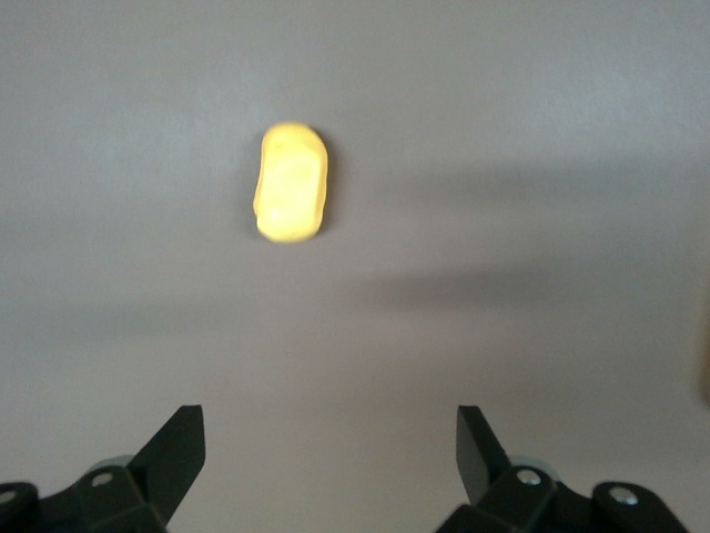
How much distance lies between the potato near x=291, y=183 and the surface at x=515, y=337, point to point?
About 243 millimetres apart.

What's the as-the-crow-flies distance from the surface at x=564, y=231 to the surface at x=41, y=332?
About 492 millimetres, straight-line.

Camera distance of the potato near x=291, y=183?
Roughly 318 millimetres.

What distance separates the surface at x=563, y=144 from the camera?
Approximately 354 millimetres.

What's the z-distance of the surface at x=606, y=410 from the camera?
Somewhere near 410 millimetres.

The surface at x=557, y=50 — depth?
Estimated at 338 millimetres.

